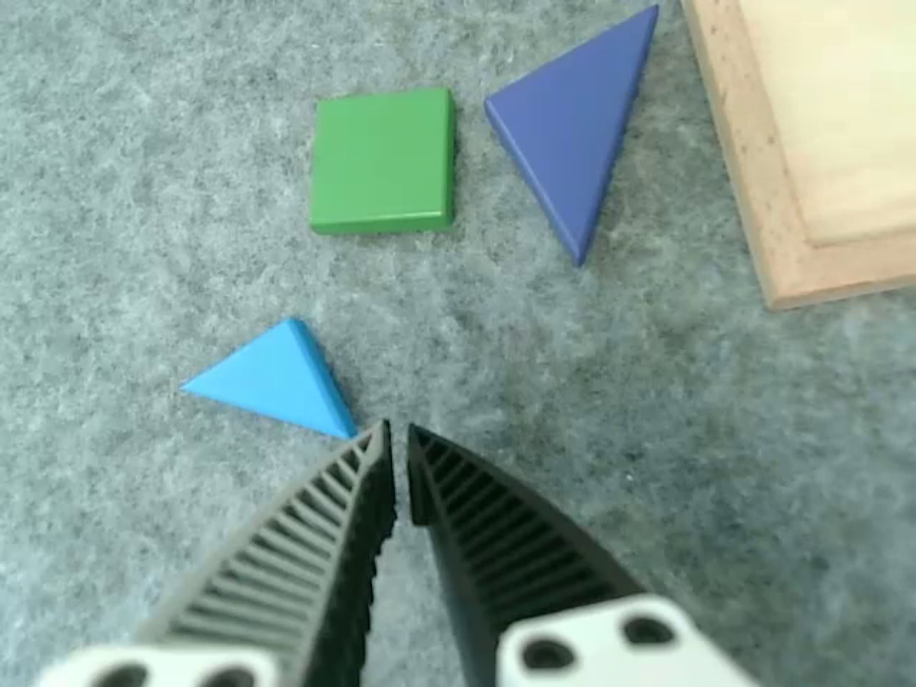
Q1. How far is the dark blue triangle seen at (x=558, y=120) from where the picture was taken (cm)? Roughly is fine. Tell me briefly.
A1. The distance between the lens and the dark blue triangle seen at (x=558, y=120) is 16cm.

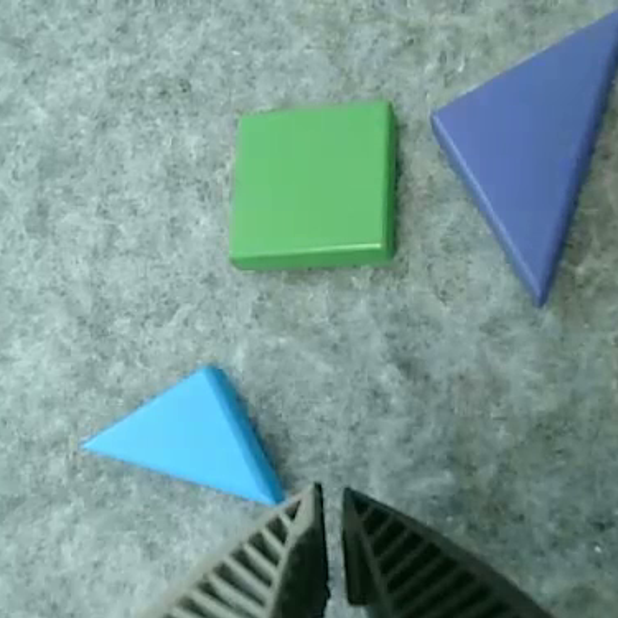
Q2. How far is the dark blue triangle seen at (x=516, y=135) from where the picture was taken (cm)? Roughly is fine. Tell me briefly.
A2. The distance between the lens and the dark blue triangle seen at (x=516, y=135) is 16cm.

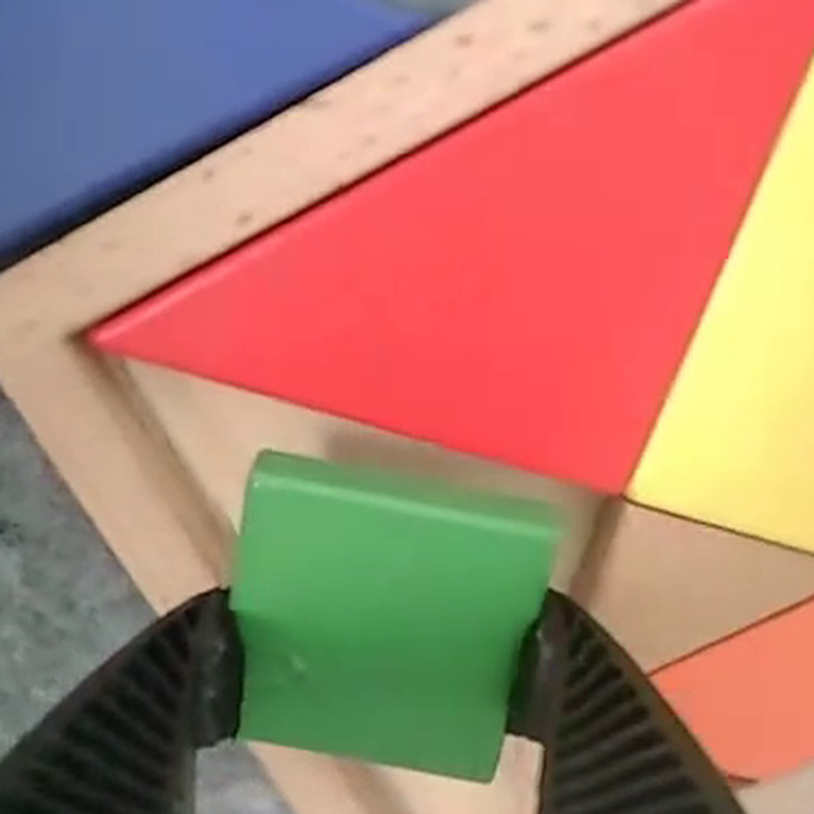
Q3. How far is the square wooden tray seen at (x=154, y=446) from where the picture was taken (cm)? Roughly is fine. Tell me briefly.
A3. The distance between the lens and the square wooden tray seen at (x=154, y=446) is 13cm.

